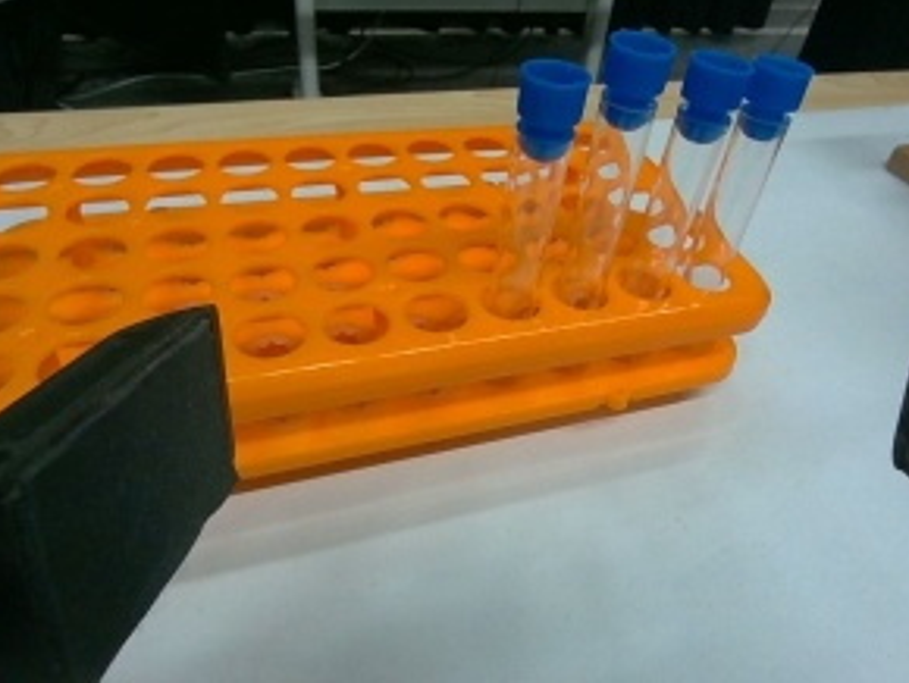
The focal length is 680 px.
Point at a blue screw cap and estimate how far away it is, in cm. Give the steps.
Pixel: (637, 61)
Edges: (626, 128), (645, 33)
Size in pixels = sqrt((645 - 626)^2 + (128 - 33)^2) = 97 px
Actual size: about 2.3 cm
Depth = focal length * actual size / size in pixels = 680 * 2.3 / 97 = 16.1 cm
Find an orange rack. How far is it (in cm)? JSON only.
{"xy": [321, 233], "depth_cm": 22.3}
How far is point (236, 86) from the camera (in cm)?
175.0
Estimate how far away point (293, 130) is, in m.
0.400
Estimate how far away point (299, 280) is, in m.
0.195
